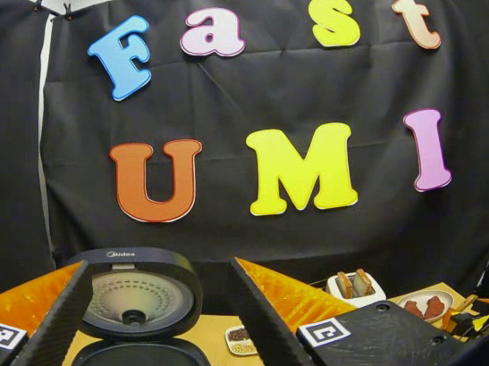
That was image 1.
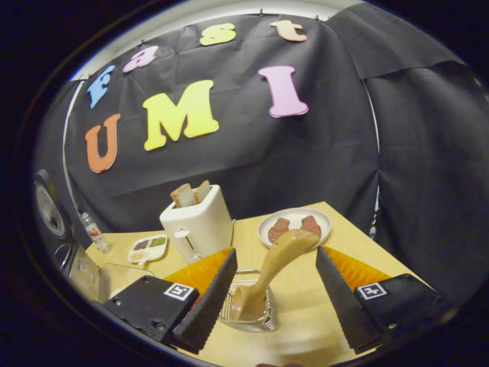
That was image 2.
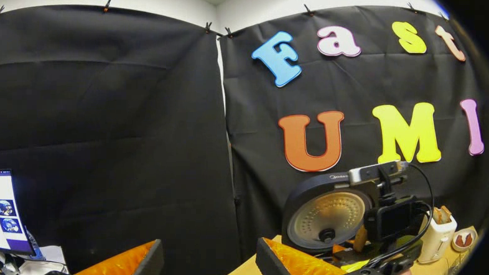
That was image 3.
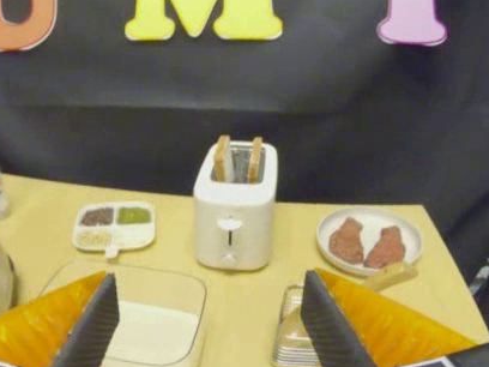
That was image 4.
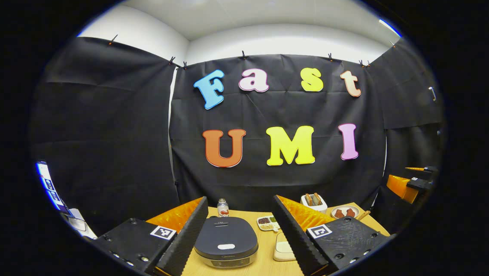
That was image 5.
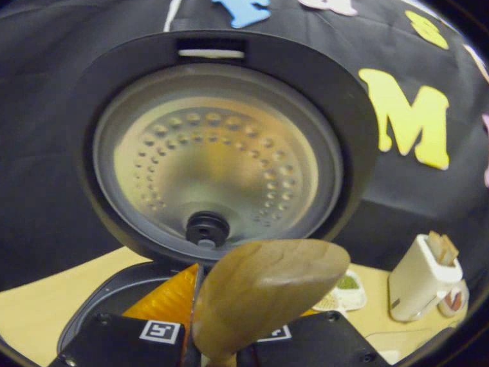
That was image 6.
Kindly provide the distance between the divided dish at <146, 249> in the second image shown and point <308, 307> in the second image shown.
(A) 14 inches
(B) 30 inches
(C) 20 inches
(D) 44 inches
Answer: (C) 20 inches
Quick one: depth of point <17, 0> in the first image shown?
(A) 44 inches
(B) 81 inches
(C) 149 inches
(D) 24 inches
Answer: (D) 24 inches
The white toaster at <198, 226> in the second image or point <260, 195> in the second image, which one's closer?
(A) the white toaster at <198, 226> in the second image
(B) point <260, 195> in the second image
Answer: (A) the white toaster at <198, 226> in the second image
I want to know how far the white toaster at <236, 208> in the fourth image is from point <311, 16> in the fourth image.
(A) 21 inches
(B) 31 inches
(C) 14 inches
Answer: (A) 21 inches
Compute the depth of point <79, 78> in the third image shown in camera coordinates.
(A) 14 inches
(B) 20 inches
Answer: (B) 20 inches
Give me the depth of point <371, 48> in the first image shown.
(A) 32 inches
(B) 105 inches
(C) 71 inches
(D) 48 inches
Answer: (A) 32 inches
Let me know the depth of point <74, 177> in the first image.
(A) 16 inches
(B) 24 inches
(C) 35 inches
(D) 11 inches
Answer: (C) 35 inches
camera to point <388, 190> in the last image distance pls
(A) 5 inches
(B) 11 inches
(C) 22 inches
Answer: (C) 22 inches
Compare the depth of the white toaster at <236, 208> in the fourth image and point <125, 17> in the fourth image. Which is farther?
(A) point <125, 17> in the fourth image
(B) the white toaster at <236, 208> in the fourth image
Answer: (A) point <125, 17> in the fourth image
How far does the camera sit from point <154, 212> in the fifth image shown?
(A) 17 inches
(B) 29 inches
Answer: (B) 29 inches
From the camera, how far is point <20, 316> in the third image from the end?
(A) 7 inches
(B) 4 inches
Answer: (B) 4 inches
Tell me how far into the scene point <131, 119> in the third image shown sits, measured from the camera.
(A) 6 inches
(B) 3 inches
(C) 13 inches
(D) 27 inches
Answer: (D) 27 inches
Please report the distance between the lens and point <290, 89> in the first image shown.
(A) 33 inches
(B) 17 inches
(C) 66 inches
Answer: (A) 33 inches
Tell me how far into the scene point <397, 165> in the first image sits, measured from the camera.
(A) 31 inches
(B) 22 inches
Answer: (A) 31 inches
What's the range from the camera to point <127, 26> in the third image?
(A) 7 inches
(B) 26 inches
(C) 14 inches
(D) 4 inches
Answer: (B) 26 inches
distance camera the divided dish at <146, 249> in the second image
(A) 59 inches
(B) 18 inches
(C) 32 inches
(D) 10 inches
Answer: (B) 18 inches
